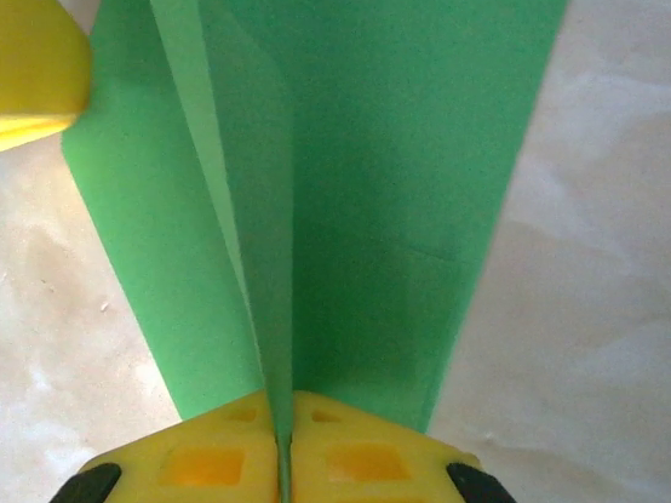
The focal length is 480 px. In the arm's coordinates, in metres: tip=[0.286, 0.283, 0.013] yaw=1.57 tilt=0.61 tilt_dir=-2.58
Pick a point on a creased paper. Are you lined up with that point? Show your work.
Creased paper: pixel (380, 156)
Spot straight below the gripper: (293, 408)
Gap right in the image ≈ 0.019 m
Gap up in the image ≈ 0.049 m
Image right, in the arm's axes = (cos(yaw), sin(yaw)) = (cos(1.57), sin(1.57)) = (0.001, 1.000)
Image up, in the arm's axes = (-sin(yaw), cos(yaw)) = (-1.000, 0.001)
Move = gap right × image right + gap up × image up = 0.019 × (0.001, 1.000) + 0.049 × (-1.000, 0.001) = (-0.049, 0.019) m
New position = tip + move = (0.286, 0.283) + (-0.049, 0.019) = (0.237, 0.302) m
Distance to move = √((-0.049)² + 0.019²) = 0.053 m
Lined up (within 0.02 m)? 0.053 ≥ 0.02, so no
